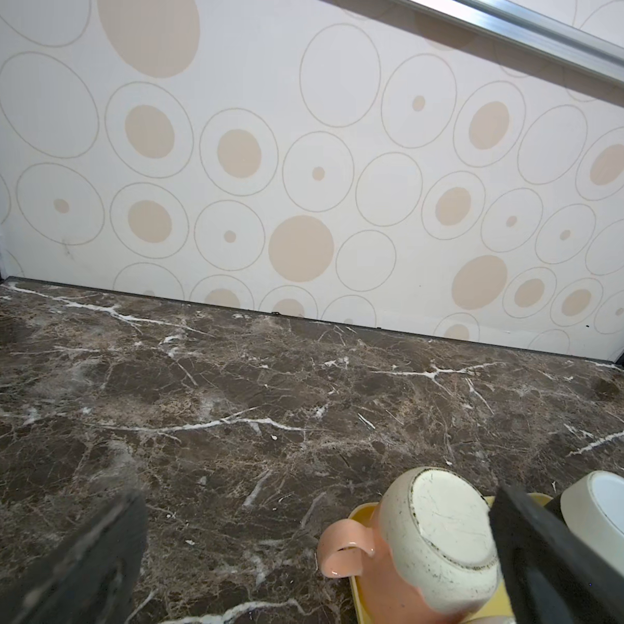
Side to side, the width of the handle seen at column 346, row 538 is about 42 millimeters.
The direct distance between the peach mug seen at column 419, row 555 and the handle seen at column 346, row 538 works out to 53 millimeters.
